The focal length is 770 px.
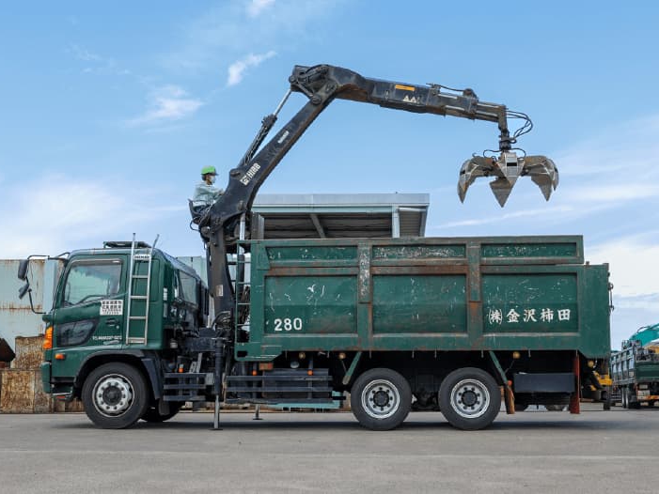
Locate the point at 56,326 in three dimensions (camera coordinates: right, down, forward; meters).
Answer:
(-4.26, 1.24, 12.06)

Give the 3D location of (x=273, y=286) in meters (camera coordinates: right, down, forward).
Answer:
(-0.85, 0.60, 11.66)

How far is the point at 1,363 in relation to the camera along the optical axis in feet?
73.2

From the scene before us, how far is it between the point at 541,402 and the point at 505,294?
6.08ft

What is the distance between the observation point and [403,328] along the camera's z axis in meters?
11.4

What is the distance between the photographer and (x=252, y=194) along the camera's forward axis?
1297 centimetres

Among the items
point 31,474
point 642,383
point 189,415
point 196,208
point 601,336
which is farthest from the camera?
point 642,383

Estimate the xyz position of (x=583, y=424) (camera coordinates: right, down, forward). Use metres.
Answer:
(4.30, 3.00, 13.02)

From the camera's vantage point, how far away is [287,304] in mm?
11599

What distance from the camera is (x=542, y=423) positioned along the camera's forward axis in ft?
43.8

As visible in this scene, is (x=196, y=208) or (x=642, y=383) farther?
(x=642, y=383)

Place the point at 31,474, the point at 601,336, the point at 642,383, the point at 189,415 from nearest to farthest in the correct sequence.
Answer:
1. the point at 31,474
2. the point at 601,336
3. the point at 189,415
4. the point at 642,383

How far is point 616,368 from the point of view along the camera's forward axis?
91.9ft

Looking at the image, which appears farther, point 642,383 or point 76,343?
point 642,383

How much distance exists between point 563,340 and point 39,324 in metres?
22.0

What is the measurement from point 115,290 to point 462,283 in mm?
5349

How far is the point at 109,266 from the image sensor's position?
1212 cm

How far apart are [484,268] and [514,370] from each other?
5.48ft

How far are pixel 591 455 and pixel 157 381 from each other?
21.4ft

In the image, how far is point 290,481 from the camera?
6432mm

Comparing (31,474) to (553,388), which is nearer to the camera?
(31,474)

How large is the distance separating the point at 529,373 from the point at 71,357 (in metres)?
7.00

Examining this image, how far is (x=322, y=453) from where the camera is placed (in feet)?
27.8
